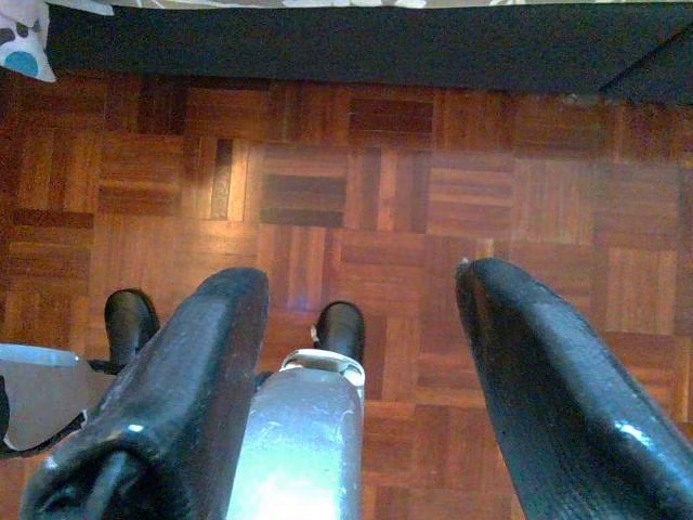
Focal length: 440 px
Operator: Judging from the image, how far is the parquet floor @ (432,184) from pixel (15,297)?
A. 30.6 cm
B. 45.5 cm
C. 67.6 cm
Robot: C
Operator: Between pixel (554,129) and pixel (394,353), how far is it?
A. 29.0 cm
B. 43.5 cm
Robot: B
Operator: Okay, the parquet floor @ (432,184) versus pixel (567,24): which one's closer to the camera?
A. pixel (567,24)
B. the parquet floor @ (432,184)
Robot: A
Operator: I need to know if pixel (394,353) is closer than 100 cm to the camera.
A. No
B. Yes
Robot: B
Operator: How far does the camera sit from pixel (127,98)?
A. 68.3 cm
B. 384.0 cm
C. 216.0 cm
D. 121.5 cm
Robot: A
